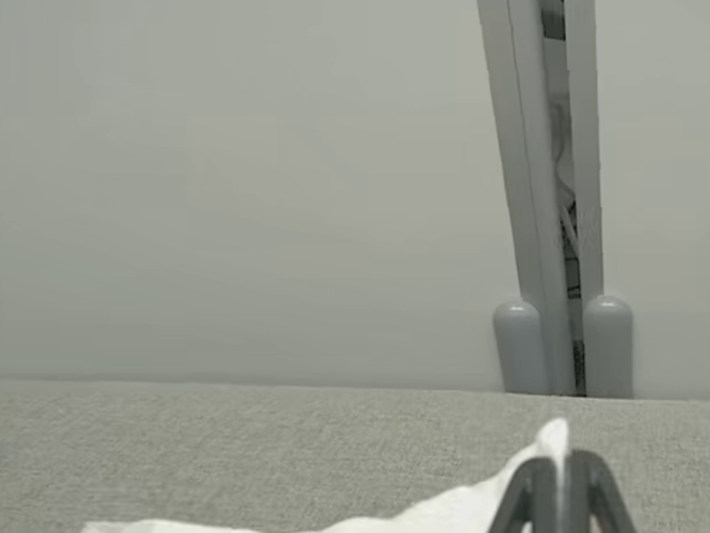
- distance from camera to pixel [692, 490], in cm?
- 23.1 centimeters
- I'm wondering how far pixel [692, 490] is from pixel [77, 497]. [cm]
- 23.0 centimeters
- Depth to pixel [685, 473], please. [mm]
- 241 millimeters
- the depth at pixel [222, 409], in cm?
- 33.5 centimeters
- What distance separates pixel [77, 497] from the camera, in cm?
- 29.0 centimeters
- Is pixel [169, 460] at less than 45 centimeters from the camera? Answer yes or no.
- Yes
